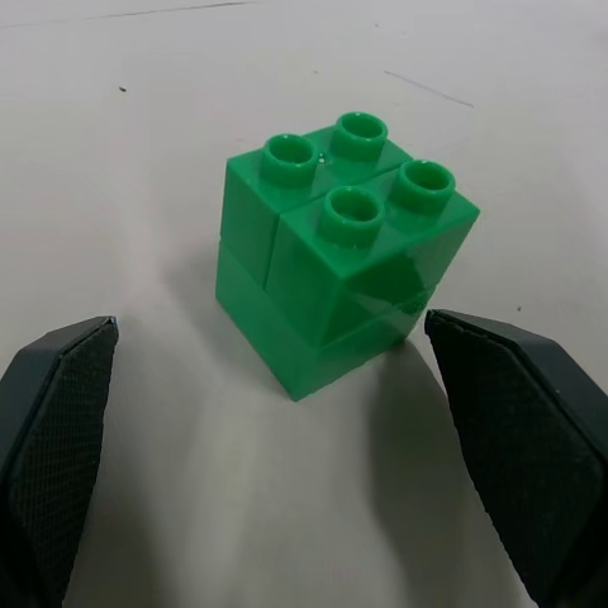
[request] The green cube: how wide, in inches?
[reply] 1.9 inches
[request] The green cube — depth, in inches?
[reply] 2.9 inches
